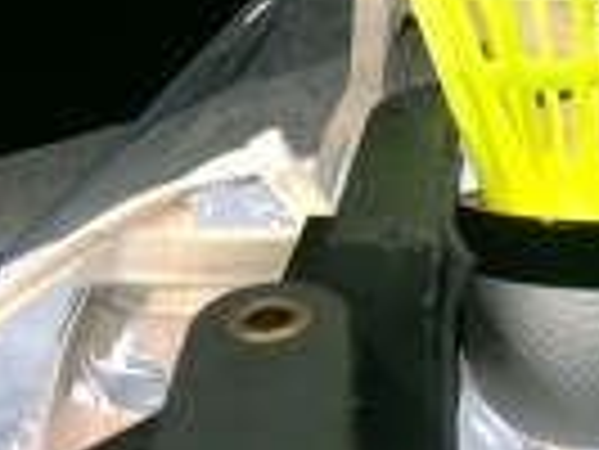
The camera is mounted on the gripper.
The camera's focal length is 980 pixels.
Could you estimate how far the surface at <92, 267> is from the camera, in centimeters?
I'd estimate 31.7 centimeters.
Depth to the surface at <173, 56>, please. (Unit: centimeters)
The surface at <173, 56> sits about 139.2 centimeters away.
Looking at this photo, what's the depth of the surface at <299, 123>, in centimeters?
33.7 centimeters.
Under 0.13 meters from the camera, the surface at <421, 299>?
yes
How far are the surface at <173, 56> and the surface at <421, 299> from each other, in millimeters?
Close to 1351 millimeters.
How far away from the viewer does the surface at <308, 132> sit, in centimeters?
About 33.8 centimeters from the camera.
